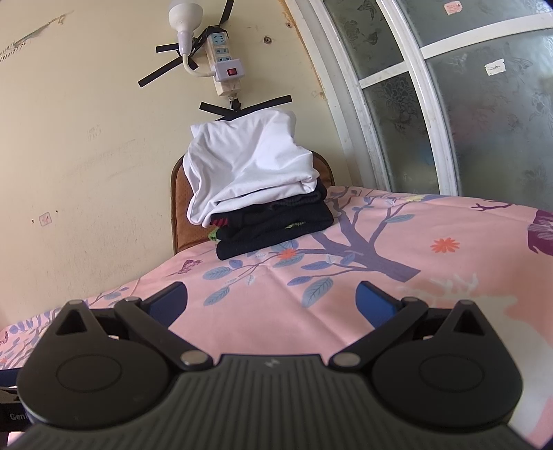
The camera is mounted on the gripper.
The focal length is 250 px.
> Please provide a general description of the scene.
The photo shows a bed covered with a printed sheet, with a pile of folded fabric resting near the headboard. A power strip is fixed to the wall above the pile with dark tape, and framed, frosted-looking glass panels stand to the right. Two black gripper fingers are visible in the foreground.
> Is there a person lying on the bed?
No, there is no person lying on the bed.
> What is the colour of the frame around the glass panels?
White.
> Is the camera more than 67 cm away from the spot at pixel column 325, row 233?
No
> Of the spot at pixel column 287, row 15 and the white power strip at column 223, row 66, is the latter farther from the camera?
No
